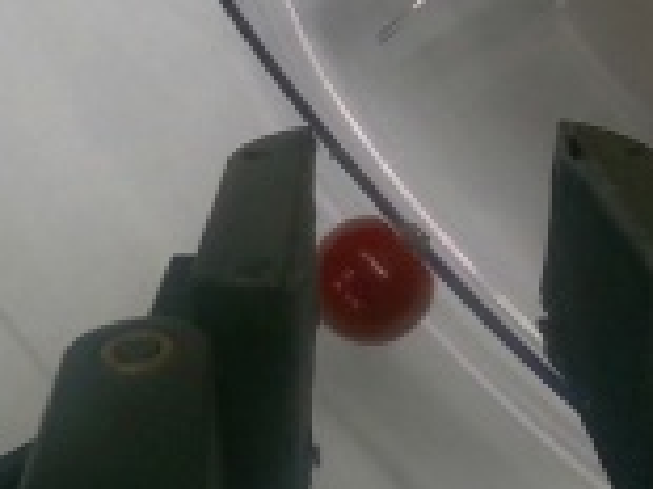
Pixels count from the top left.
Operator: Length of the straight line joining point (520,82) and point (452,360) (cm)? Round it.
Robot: About 5cm.
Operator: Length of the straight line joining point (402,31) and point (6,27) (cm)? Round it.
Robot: About 8cm.
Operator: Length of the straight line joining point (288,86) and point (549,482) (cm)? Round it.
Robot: About 9cm.
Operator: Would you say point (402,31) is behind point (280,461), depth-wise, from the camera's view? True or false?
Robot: True.
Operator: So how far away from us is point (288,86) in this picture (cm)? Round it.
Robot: About 18cm.
